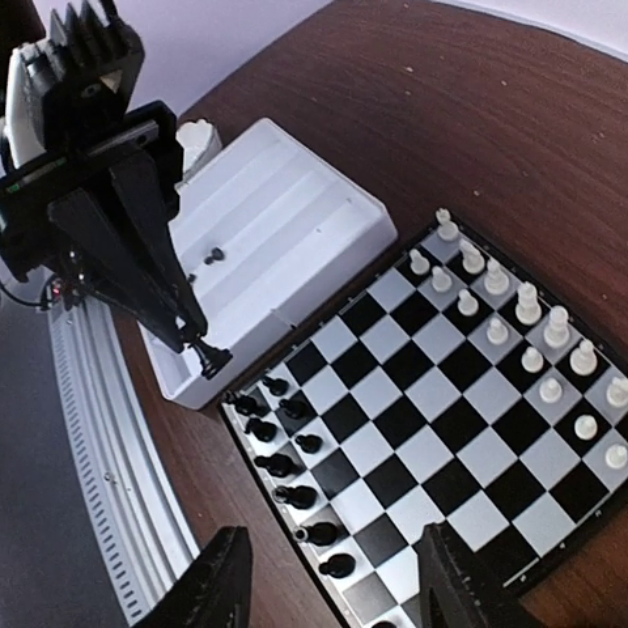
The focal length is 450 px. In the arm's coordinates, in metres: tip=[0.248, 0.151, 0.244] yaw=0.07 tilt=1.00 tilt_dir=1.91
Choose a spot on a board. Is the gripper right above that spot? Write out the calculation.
Board: at (431, 418)
Where the gripper would land: (462, 540)
Offset right in the picture ≈ -0.013 m
Offset up in the picture ≈ 0.091 m
Picture right, in the arm's axes = (cos(yaw), sin(yaw)) = (cos(0.07), sin(0.07)) = (0.998, 0.070)
Picture up, in the arm's axes = (-sin(yaw), cos(yaw)) = (-0.070, 0.998)
Move = offset right * picture right + offset up * picture up = -0.013 * (0.998, 0.070) + 0.091 * (-0.070, 0.998) = (-0.019, 0.090) m
Target = tip + move = (0.248, 0.151) + (-0.019, 0.090) = (0.229, 0.241) m
Distance to move = sqrt((-0.019)^2 + 0.090^2) = 0.092 m
Lined up (within 0.02 m)? 0.092 >= 0.02, so no
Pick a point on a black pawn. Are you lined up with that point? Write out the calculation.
Black pawn: at (340, 565)
Where the gripper would land: (462, 540)
Offset right in the picture ≈ -0.085 m
Offset up in the picture ≈ -0.013 m
Picture right, in the arm's axes = (cos(yaw), sin(yaw)) = (cos(0.07), sin(0.07)) = (0.998, 0.070)
Picture up, in the arm's axes = (-sin(yaw), cos(yaw)) = (-0.070, 0.998)
Move = offset right * picture right + offset up * picture up = -0.085 * (0.998, 0.070) + (-0.013) * (-0.070, 0.998) = (-0.084, -0.019) m
Target = tip + move = (0.248, 0.151) + (-0.084, -0.019) = (0.164, 0.132) m
Distance to move = sqrt((-0.084)^2 + (-0.019)^2) = 0.086 m
Lined up (within 0.02 m)? 0.086 >= 0.02, so no
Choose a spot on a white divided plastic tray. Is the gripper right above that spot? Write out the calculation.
White divided plastic tray: at (297, 229)
Where the gripper would land: (462, 540)
Offset right in the picture ≈ -0.131 m
Offset up in the picture ≈ 0.317 m
Picture right, in the arm's axes = (cos(yaw), sin(yaw)) = (cos(0.07), sin(0.07)) = (0.998, 0.070)
Picture up, in the arm's axes = (-sin(yaw), cos(yaw)) = (-0.070, 0.998)
Move = offset right * picture right + offset up * picture up = -0.131 * (0.998, 0.070) + 0.317 * (-0.070, 0.998) = (-0.153, 0.307) m
Target = tip + move = (0.248, 0.151) + (-0.153, 0.307) = (0.095, 0.458) m
Distance to move = sqrt((-0.153)^2 + 0.307^2) = 0.343 m
Lined up (within 0.02 m)? 0.343 >= 0.02, so no
